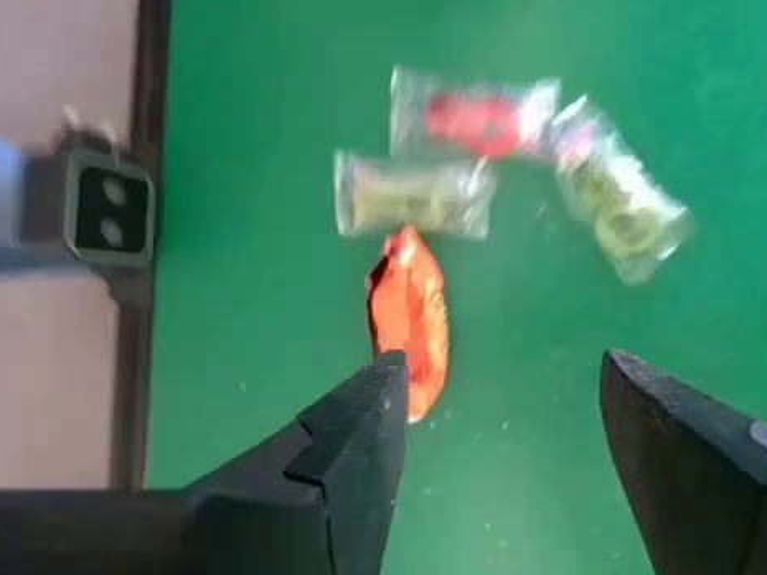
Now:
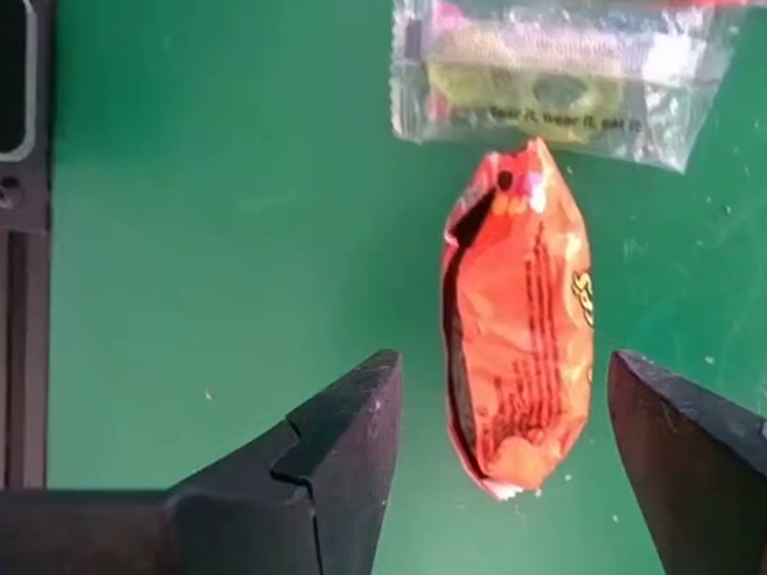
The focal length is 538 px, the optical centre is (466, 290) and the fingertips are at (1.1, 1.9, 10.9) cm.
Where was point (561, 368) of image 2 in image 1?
[428, 344]
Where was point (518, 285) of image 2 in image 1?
[402, 303]
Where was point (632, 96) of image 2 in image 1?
[454, 201]
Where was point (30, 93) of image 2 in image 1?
[149, 226]
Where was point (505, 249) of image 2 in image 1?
[393, 285]
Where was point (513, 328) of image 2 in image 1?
[402, 326]
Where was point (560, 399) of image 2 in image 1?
[429, 360]
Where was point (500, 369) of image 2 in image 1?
[399, 348]
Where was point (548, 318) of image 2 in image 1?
[418, 319]
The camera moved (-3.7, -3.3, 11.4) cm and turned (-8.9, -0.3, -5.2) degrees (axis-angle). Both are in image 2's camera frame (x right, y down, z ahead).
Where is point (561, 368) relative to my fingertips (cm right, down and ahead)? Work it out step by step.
Match in image 1: (428, 344)
Lens distortion: small
Corrected for the turn = (428, 344) rotated by (8.9, 0.3, 5.2) degrees = (430, 257)
Disparity in x = 430 − 561 = -131 px
Pixels from centre = 430 − 466 = -36 px
Depth = (focal length × move right − pixels from centre × move ahead) / disparity = (538 × (-3.7) − (-36) × 11.4) / (-131) = (-1990.6 − (-410.4)) / (-131) = -1580.2 / (-131) = 12.1 cm
Right of the camera = (x − centre x) × depth / focal length = (561 − 466) × 12.1 / 538 = 2.1 cm
Down from the camera = (y − centre y) × depth / focal length = (368 − 290) × 12.1 / 538 = 1.8 cm
Offset = (right, down, depth) − fingertips = (2.1, 1.8, 12.1) − (1.1, 1.9, 10.9) = (1.0, -0.1, 1.2) cm
Is that point where the fingertips would close? maybe
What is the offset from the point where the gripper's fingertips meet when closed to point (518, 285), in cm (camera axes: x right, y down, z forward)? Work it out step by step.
Match in image 1: (402, 303)
Lens distortion: small
Corrected for the turn = (402, 303) rotated by (8.9, 0.3, 5.2) degrees = (407, 213)
Disparity in x = 407 − 518 = -111 px
Pixels from centre = 407 − 466 = -59 px
Depth = (focal length × move right − pixels from centre × move ahead) / disparity = (538 × (-3.7) − (-59) × 11.4) / (-111) = (-1990.6 − (-672.6)) / (-111) = -1318 / (-111) = 11.9 cm
Right of the camera = (x − centre x) × depth / focal length = (518 − 466) × 11.9 / 538 = 1.2 cm
Down from the camera = (y − centre y) × depth / focal length = (285 − 290) × 11.9 / 538 = -0.1 cm
Offset = (right, down, depth) − fingertips = (1.2, -0.1, 11.9) − (1.1, 1.9, 10.9) = (0.1, -2.0, 1.0) cm
Is that point where the fingertips would close? no
